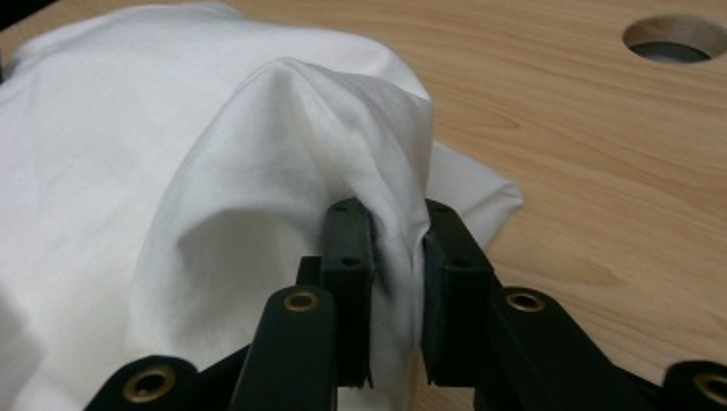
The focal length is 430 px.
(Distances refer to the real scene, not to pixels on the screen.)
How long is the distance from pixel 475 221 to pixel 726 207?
0.097m

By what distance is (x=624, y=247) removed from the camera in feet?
0.567

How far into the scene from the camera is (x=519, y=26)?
27.9cm

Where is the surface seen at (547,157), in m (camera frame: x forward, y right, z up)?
(0.207, 0.086, 0.022)

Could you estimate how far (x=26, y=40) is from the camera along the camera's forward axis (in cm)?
40.3

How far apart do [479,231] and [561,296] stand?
40 millimetres

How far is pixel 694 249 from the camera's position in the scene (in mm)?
168

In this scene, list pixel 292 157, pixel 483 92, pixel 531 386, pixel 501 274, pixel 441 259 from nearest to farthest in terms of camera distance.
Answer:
pixel 531 386 → pixel 441 259 → pixel 292 157 → pixel 501 274 → pixel 483 92

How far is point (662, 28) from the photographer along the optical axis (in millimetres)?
263

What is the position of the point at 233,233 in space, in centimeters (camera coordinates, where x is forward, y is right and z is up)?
(10.5, -3.2, -0.7)

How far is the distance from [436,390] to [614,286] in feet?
0.255

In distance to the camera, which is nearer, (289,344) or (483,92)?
(289,344)

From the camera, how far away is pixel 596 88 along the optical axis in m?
0.232

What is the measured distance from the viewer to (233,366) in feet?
0.214

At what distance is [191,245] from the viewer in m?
0.099

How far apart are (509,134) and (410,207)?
0.141m

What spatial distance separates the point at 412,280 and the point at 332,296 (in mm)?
24

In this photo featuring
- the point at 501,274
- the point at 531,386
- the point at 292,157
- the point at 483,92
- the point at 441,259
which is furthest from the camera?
the point at 483,92

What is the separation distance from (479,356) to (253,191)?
0.063m

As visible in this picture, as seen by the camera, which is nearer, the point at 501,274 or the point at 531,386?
the point at 531,386

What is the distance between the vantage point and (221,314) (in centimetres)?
10.8

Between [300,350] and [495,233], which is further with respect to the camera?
[495,233]

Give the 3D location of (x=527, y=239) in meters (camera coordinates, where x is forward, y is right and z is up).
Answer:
(0.181, 0.068, -0.014)
